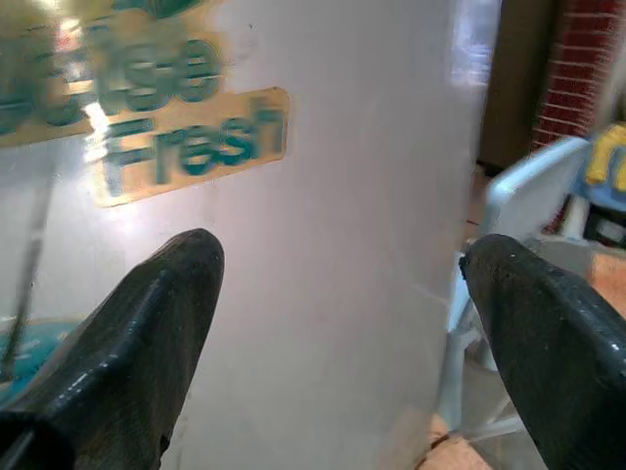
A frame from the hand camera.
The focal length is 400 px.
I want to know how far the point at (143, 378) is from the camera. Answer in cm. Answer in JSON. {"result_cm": 6.2}
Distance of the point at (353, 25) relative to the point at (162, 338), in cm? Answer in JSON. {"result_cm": 23.6}
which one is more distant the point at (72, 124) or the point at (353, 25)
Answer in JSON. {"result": "point at (353, 25)"}
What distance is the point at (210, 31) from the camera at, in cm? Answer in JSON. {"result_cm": 19.4}
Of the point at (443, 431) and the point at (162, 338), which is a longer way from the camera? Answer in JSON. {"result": "point at (443, 431)"}
